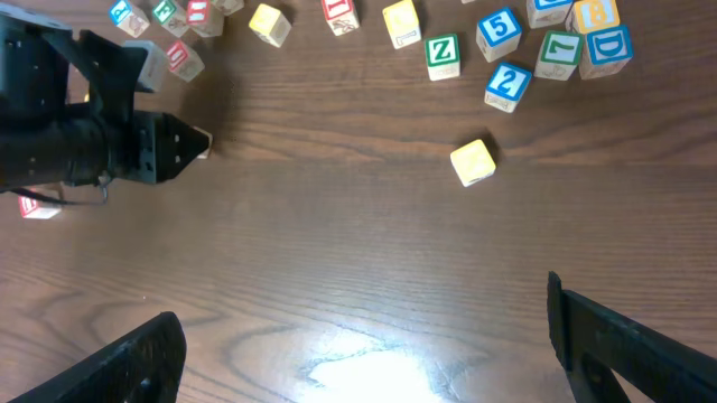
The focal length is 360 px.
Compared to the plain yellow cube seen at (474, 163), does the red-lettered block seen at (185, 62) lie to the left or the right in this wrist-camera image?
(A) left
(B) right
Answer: A
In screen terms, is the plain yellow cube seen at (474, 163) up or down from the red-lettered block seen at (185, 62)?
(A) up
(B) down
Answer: B
